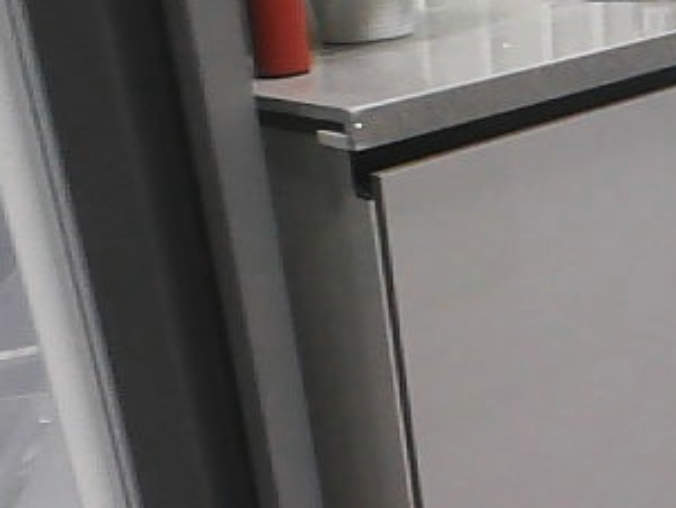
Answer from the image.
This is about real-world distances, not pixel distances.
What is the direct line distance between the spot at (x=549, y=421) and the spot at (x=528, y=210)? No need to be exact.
0.3 m
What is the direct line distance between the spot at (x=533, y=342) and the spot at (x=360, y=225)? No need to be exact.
0.3 m
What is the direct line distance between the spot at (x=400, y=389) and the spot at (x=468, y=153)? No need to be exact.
0.3 m
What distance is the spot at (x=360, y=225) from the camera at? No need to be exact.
1.1 m
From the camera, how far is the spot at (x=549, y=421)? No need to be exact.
1.3 m
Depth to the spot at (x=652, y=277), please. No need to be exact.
1.4 m
